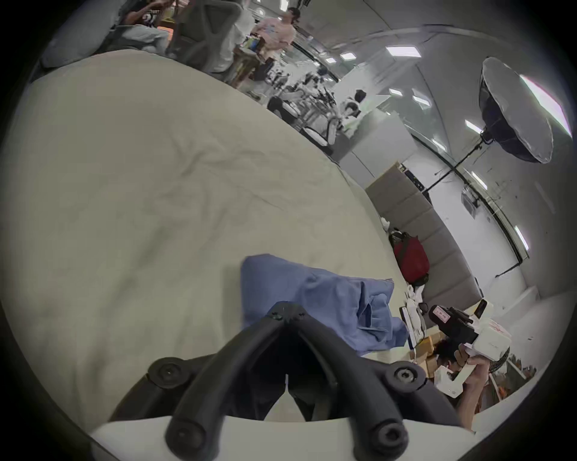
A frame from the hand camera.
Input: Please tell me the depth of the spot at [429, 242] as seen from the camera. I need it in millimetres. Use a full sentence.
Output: Measured from the camera, the spot at [429, 242] is 788 mm away.
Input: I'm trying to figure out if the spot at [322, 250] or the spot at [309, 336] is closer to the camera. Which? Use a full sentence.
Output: Between the spot at [322, 250] and the spot at [309, 336], the lens is nearest to the spot at [309, 336].
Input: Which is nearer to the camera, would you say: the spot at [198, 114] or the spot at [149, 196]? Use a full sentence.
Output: When the spot at [198, 114] and the spot at [149, 196] are compared by distance to the camera, the closer is the spot at [149, 196].
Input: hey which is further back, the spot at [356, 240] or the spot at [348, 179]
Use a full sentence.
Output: Between the spot at [348, 179] and the spot at [356, 240], the one that lies farther from the camera is the spot at [348, 179].
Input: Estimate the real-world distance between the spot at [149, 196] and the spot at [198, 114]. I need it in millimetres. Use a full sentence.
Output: A string stretched from the spot at [149, 196] to the spot at [198, 114] would measure 291 mm.
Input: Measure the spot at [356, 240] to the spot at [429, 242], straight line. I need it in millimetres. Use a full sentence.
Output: The 3D distance between the spot at [356, 240] and the spot at [429, 242] comes to 690 mm.
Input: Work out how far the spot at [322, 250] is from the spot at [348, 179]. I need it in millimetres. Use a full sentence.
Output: The vector from the spot at [322, 250] to the spot at [348, 179] has a length of 922 mm.
